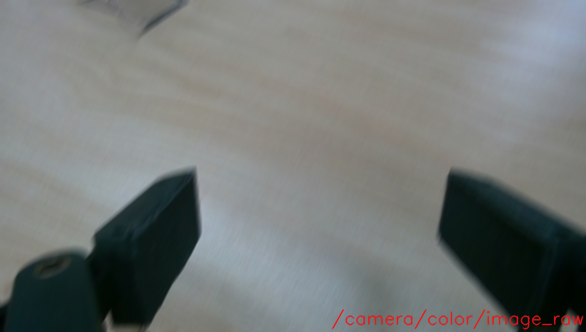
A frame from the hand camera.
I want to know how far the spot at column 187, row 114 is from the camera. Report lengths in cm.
The depth is 18.4 centimetres.
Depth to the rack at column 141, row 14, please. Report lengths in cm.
24.3 centimetres from the camera.
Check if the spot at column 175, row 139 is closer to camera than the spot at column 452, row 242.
no
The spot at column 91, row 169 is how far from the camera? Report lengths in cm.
Looks like 16.1 centimetres.
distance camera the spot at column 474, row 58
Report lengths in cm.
About 22.1 centimetres from the camera.
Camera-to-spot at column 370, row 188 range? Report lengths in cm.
15.6 centimetres from the camera.
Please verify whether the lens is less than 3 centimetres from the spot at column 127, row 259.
no
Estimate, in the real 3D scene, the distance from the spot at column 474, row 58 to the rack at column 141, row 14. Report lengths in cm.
Best guess: 26.3 centimetres.
